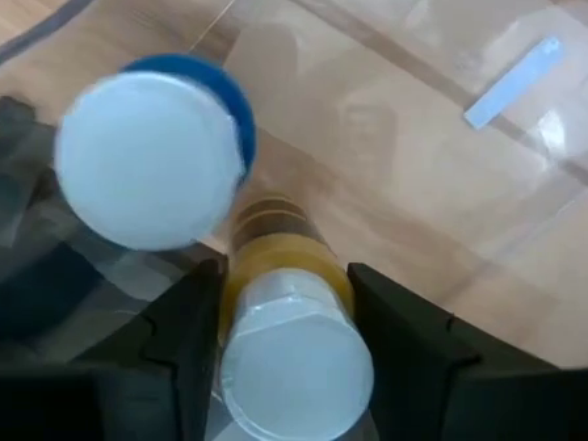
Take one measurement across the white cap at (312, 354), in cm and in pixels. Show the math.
Real size ≈ 2.5 cm
Edge pixels: (225, 353), (369, 356)
Size in pixels = sqrt((369 - 225)^2 + (356 - 353)^2) = 144 px
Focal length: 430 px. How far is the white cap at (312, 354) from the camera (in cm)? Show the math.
Depth = focal length * real size / size in pixels = 430 * 2.5 / 144 = 7.5 cm
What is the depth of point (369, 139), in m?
0.162
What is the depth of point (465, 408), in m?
0.058
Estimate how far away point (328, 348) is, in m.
0.072
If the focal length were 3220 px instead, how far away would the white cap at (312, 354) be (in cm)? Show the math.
Depth = focal length * real size / size in pixels = 3220 * 2.5 / 144 = 55.9 cm
